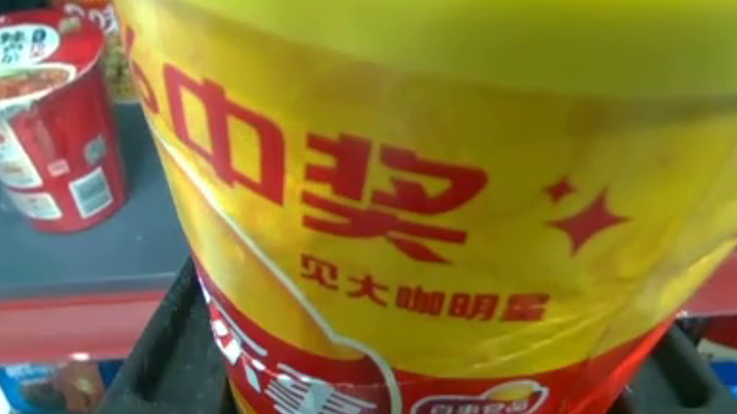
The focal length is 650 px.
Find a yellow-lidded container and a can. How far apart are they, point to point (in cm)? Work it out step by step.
Yellow-lidded container: at (495, 93), depth ≈ 3.9 cm
Can: at (8, 74), depth ≈ 32.6 cm
Offset across the image ≈ 19.5 cm
Depth offset = 32.6 - 3.9 = 28.7 cm
Straight-line distance = √(offset across the image² + depth offset²) = √(19.5² + 28.7²) = 34.7 cm
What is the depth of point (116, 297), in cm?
36.2
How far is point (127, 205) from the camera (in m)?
0.41
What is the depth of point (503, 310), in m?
0.05
